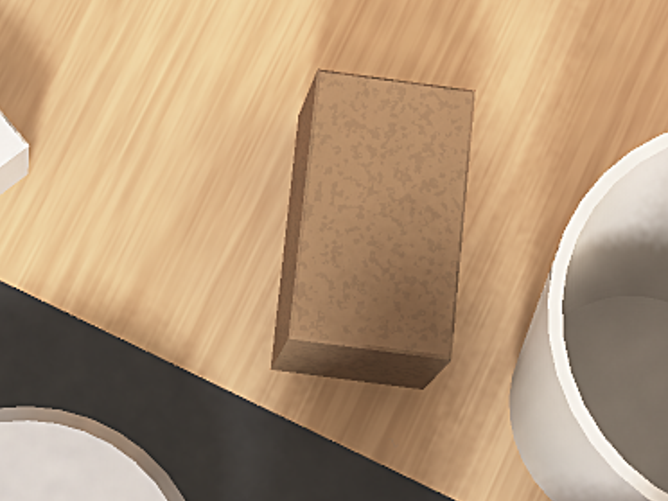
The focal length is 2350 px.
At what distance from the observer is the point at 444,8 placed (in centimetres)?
61.6

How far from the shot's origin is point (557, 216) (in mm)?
606

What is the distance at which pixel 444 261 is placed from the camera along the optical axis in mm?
558

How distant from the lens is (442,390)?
59.1 centimetres

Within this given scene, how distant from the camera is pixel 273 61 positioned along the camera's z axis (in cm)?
60.6

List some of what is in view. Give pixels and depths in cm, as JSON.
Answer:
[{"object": "box", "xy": [374, 230], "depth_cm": 55.8}]

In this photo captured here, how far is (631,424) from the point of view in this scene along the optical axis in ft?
1.94

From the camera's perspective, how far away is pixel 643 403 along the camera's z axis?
59.3 cm
